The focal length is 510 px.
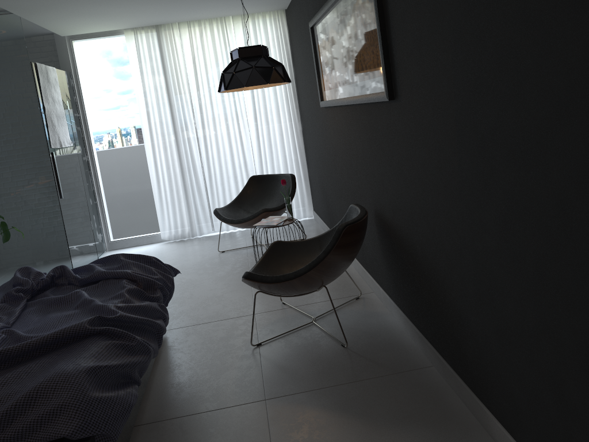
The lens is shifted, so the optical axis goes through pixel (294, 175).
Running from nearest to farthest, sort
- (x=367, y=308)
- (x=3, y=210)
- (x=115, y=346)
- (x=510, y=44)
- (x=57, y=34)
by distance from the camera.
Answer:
(x=510, y=44)
(x=115, y=346)
(x=367, y=308)
(x=3, y=210)
(x=57, y=34)

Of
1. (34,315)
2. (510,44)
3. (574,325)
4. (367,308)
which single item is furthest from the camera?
(367,308)

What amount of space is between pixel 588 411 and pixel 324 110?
339cm

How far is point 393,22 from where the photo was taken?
7.79 feet

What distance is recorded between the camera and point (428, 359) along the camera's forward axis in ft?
8.54

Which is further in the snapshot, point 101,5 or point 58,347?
point 101,5

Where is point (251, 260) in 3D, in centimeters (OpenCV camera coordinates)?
(-40, 81, 480)

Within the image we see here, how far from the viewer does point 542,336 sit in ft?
5.00

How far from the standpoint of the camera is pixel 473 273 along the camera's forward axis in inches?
76.0

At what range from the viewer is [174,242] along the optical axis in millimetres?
5977

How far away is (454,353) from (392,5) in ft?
5.25

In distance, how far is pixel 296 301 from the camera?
3.65 metres

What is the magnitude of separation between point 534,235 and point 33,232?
14.9 feet

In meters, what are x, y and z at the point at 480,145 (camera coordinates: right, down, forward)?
(0.63, -0.10, 1.72)

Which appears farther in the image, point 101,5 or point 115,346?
point 101,5

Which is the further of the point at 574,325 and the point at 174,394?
the point at 174,394

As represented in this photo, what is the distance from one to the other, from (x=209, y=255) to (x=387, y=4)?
11.4ft

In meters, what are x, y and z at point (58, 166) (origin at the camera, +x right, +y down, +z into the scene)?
(-2.26, -0.09, 4.86)

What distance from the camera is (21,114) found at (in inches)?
181

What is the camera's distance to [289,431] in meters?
2.19

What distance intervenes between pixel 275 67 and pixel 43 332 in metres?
2.48

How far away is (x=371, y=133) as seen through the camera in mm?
3062

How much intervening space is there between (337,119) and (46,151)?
8.90 ft
